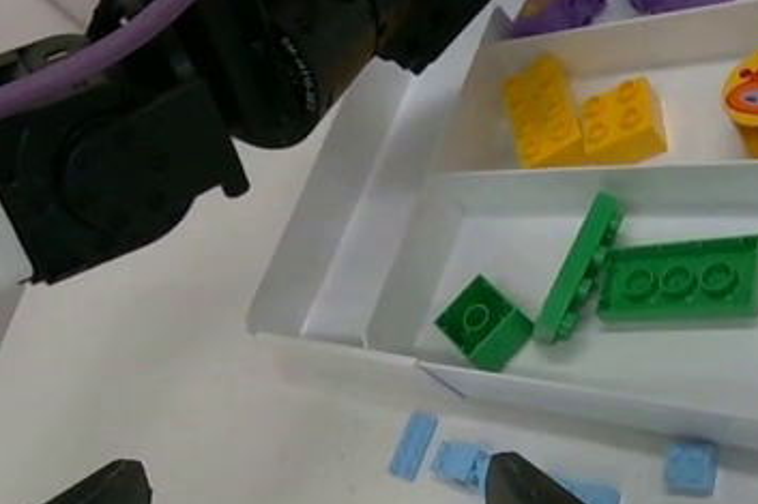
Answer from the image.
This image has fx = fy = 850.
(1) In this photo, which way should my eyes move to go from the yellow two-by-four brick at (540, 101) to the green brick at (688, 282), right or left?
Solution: right
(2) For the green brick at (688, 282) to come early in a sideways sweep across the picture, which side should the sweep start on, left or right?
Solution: right
